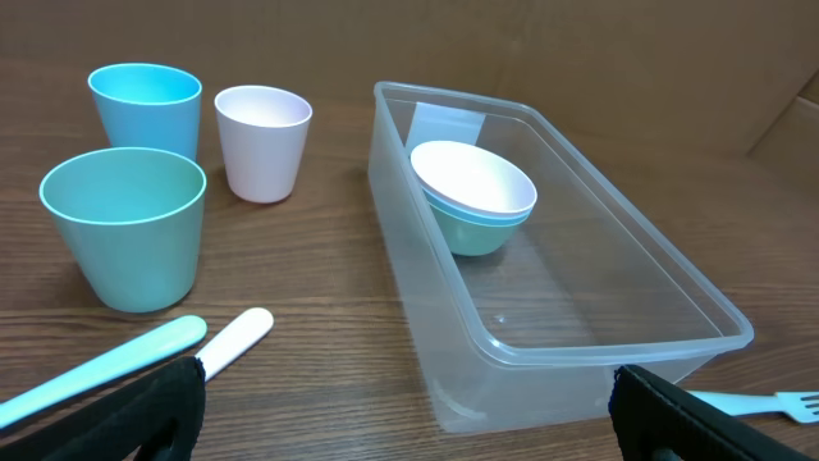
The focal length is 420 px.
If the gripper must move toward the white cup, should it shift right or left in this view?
left
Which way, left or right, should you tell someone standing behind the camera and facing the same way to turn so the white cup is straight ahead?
left
